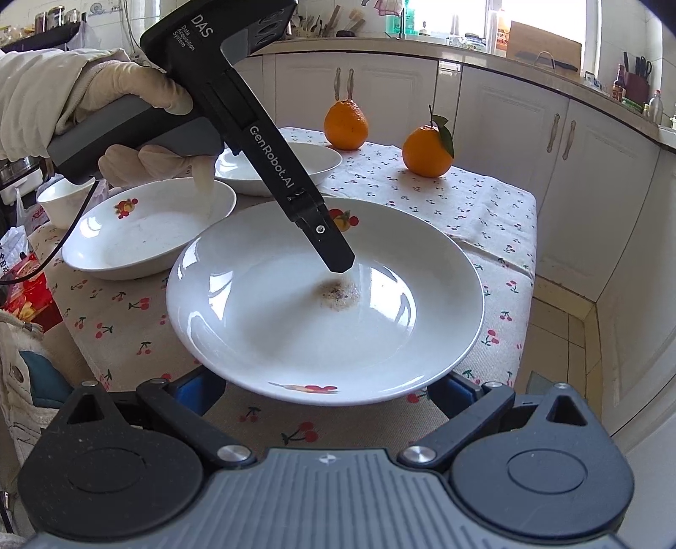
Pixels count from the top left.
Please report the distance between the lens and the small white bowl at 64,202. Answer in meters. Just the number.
0.260

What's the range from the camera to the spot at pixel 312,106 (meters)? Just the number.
1.214

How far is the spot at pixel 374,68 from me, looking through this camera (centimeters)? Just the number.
97.1

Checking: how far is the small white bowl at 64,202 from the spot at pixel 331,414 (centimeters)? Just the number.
36.7

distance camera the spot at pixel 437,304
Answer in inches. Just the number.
6.5

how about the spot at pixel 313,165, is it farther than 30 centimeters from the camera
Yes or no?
Yes.

